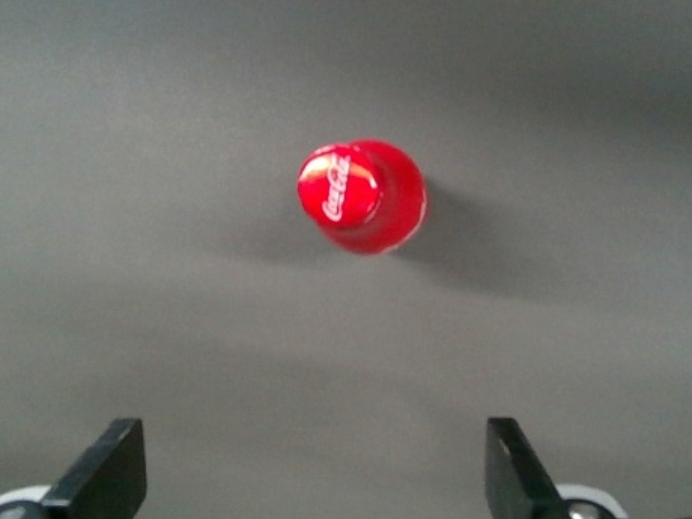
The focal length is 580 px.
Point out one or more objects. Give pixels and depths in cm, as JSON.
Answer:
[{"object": "coke bottle", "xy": [360, 194], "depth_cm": 17.5}]

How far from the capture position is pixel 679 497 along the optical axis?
344 mm

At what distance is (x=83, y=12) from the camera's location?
14.86 inches

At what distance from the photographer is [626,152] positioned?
1.113ft

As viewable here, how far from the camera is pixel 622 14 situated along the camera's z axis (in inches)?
13.21

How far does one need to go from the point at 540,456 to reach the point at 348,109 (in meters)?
0.24

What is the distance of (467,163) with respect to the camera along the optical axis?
35.1 centimetres

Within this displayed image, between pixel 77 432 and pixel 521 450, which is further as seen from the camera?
pixel 77 432

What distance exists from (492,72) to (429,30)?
0.05 m

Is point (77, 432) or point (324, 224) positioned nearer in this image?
point (324, 224)

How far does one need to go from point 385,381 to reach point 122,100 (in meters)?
0.25

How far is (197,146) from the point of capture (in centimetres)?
37.2

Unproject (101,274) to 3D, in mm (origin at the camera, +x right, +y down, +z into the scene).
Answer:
(-162, 10, 385)

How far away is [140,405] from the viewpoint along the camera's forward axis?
38.5 centimetres

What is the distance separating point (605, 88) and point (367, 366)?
221 millimetres

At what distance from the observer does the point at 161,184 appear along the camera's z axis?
376mm

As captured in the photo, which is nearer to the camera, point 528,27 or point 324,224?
point 324,224

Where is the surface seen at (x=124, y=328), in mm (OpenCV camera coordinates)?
(-147, 45, 384)
